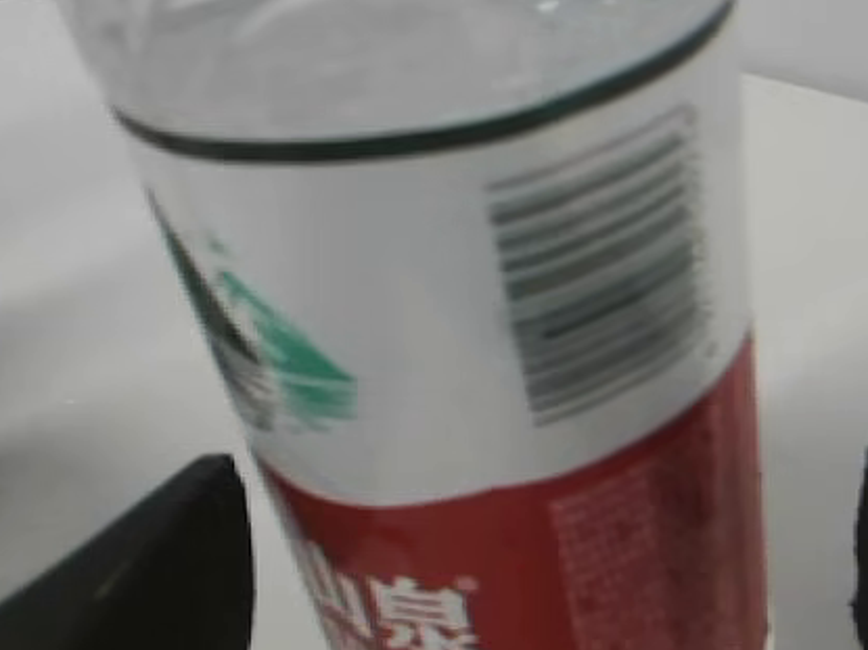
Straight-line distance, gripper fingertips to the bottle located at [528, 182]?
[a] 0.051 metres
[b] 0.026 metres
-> a
